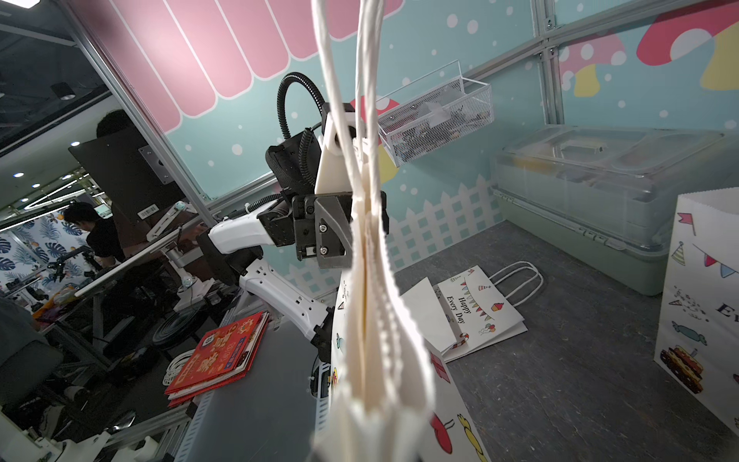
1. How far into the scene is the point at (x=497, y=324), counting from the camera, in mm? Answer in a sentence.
Its depth is about 532 mm.
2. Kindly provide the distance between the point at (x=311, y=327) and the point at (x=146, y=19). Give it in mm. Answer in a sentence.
I get 750 mm.
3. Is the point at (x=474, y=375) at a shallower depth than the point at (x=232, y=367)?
Yes
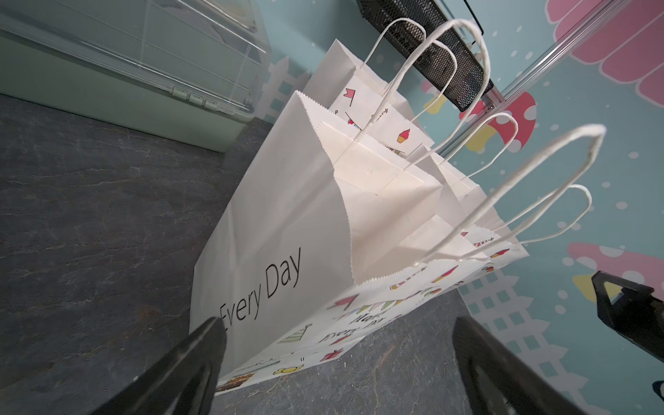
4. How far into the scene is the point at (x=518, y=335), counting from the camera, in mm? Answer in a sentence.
Its depth is about 668 mm.
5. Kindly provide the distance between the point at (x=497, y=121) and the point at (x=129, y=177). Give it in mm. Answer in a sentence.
I get 1017 mm.
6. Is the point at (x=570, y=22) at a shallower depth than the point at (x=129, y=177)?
No
